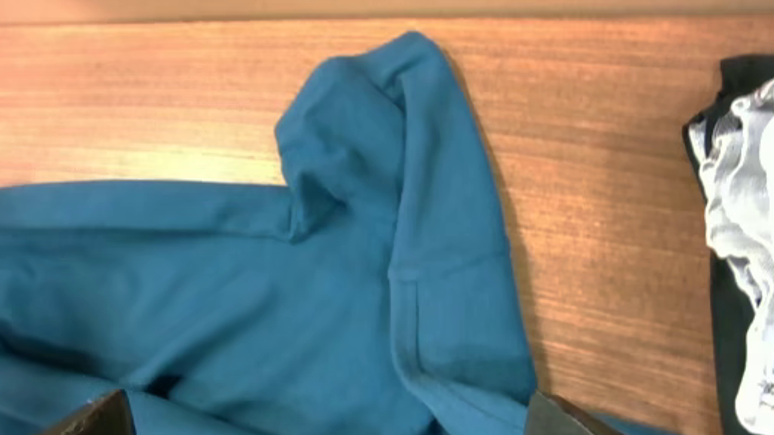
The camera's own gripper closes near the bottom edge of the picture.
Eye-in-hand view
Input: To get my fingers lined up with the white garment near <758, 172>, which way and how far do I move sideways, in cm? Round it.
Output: 19 cm to the right
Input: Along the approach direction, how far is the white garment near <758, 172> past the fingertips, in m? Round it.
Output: About 0.14 m
